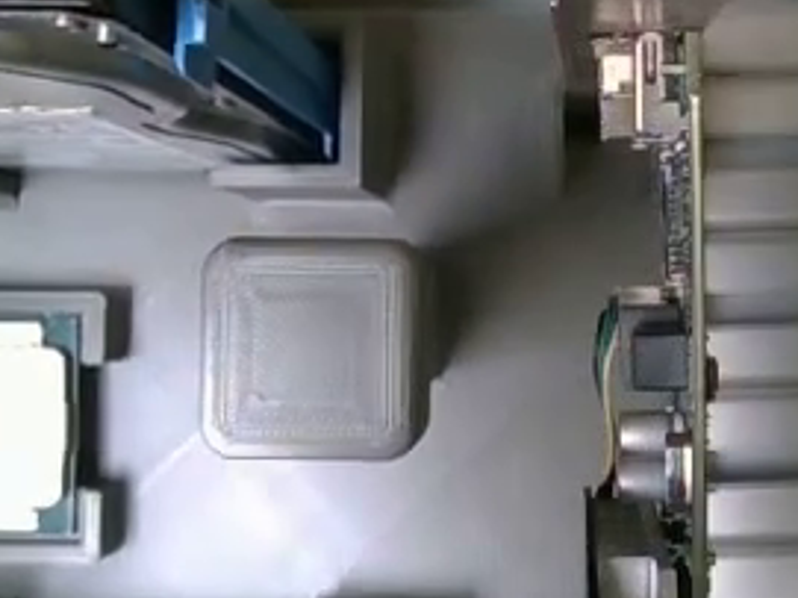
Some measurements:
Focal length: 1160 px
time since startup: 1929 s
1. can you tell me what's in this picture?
it's a close view of a grey surface with a raised block in the middle, electronic parts sitting in grey holders on the left, and a circuit board seen edge-on at the right.
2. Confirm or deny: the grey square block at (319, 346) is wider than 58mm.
No.
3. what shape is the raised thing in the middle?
a square with rounded corners
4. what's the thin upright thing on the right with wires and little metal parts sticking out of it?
it looks like a circuit board seen from its edge.
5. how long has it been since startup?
it's been 1929 s since startup.
